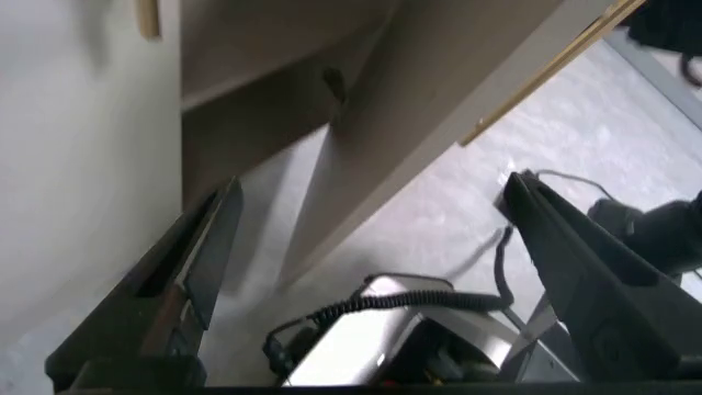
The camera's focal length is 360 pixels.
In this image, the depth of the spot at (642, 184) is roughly 160.1 centimeters.
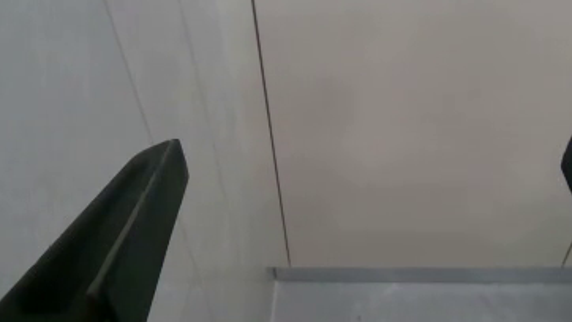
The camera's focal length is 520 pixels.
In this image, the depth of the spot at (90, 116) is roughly 25.2 centimeters.
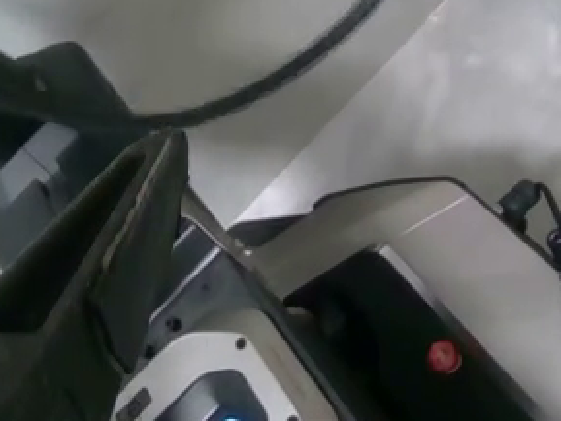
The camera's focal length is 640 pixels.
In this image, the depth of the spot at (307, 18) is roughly 84.6 centimeters.
